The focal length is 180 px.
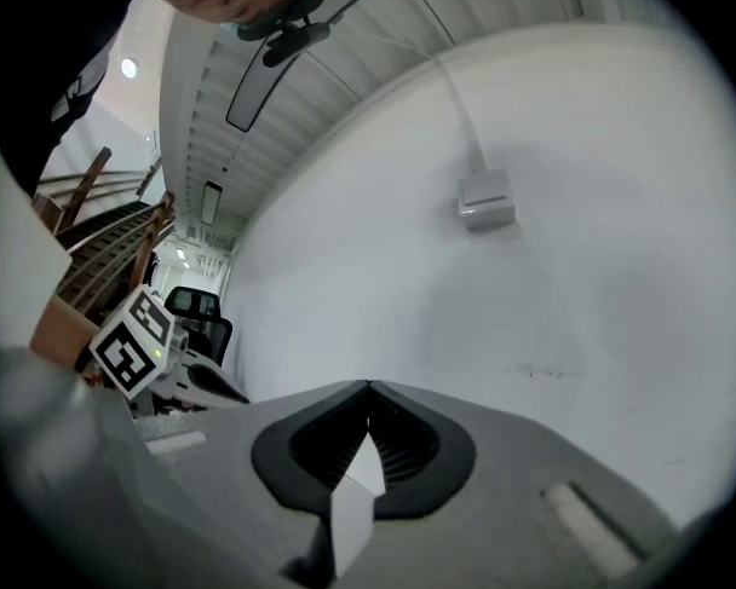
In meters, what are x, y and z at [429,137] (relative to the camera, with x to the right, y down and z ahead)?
(0.167, -0.429, 0.384)

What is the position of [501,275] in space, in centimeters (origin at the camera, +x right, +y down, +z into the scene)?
(19.6, -2.8, 22.8)

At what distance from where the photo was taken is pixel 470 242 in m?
0.270

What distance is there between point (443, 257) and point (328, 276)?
1.083 ft

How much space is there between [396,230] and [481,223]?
182 mm

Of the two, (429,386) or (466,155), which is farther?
(466,155)

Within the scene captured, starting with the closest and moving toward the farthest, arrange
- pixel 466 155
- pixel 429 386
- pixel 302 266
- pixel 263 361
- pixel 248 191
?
pixel 429 386 → pixel 466 155 → pixel 302 266 → pixel 263 361 → pixel 248 191

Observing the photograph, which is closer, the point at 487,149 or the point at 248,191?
the point at 487,149

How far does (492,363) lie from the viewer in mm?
211

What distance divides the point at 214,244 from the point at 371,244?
13.974ft

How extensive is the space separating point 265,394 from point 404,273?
0.745m

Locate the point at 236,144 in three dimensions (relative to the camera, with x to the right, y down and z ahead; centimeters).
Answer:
(-127.1, -144.3, 119.4)

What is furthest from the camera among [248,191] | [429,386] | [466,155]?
[248,191]

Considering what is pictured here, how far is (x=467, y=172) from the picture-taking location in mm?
294

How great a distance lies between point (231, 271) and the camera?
2.289m

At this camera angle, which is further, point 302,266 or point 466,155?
point 302,266

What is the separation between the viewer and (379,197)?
0.453 meters

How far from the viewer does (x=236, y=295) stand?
60.52 inches

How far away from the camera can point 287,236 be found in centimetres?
87.0

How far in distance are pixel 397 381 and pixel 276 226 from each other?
1.205 m

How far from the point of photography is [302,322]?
0.558 m

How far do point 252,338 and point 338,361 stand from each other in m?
0.763

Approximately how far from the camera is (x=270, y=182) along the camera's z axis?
69.07 inches
